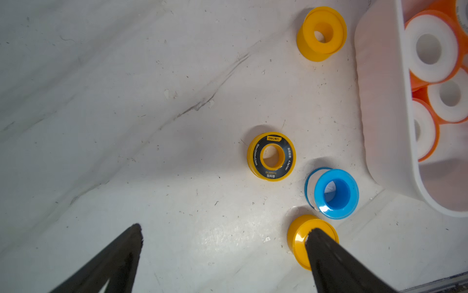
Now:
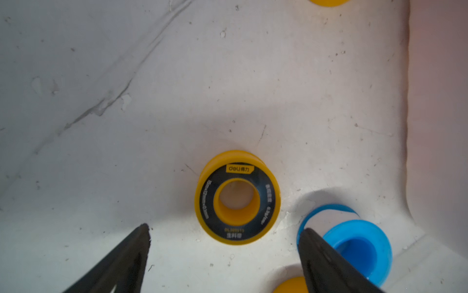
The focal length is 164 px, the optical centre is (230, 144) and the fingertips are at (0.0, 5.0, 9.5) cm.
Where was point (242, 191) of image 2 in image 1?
[272, 156]
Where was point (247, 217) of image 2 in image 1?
[277, 166]
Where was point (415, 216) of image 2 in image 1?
[374, 177]
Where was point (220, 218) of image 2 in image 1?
[263, 165]
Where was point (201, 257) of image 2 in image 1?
[247, 197]
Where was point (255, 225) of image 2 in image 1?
[282, 171]
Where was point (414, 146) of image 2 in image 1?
[366, 133]
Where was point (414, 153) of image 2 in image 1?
[366, 137]
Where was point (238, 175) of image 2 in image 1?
[273, 142]
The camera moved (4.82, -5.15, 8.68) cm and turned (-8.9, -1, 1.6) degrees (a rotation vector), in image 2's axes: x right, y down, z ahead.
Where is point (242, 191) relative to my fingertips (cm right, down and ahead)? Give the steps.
Match in image 1: (272, 156)
Lens distortion: small
Corrected for the turn = (272, 156) rotated by (8.9, 1, -1.6) degrees = (275, 129)
Disparity in y = 129 - 191 = -62 px
Pixels from centre = 129 - 144 = -15 px
Depth = (focal length · move down - pixels from centre · move ahead) / disparity = (164 · (-5.15) - (-15) · 8.68) / (-62) = (-844.6 - (-130.2)) / (-62) = -714.4 / (-62) = 11.5 cm
Right of the camera ≈ 0.8 cm
Down from the camera ≈ 3.1 cm
From the fingertips = (right, down, depth) - fingertips = (0.8, 3.1, 11.5) - (0.0, 5.0, 9.5) = (0.8, -1.9, 2.0) cm
Would closing now pinch that exact spot? no
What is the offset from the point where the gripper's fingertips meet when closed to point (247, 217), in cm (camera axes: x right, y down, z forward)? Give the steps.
Match in image 1: (277, 166)
Lens distortion: small
Corrected for the turn = (277, 166) rotated by (8.9, 1, -1.6) degrees = (280, 139)
Disparity in y = 139 - 217 = -78 px
Pixels from centre = 139 - 144 = -5 px
Depth = (focal length · move down - pixels from centre · move ahead) / disparity = (164 · (-5.15) - (-5) · 8.68) / (-78) = (-844.6 - (-43.4)) / (-78) = -801.2 / (-78) = 10.3 cm
Right of the camera ≈ 1.0 cm
Down from the camera ≈ 4.3 cm
From the fingertips = (right, down, depth) - fingertips = (1.0, 4.3, 10.3) - (0.0, 5.0, 9.5) = (1.0, -0.7, 0.8) cm
Would closing now pinch that exact spot? maybe
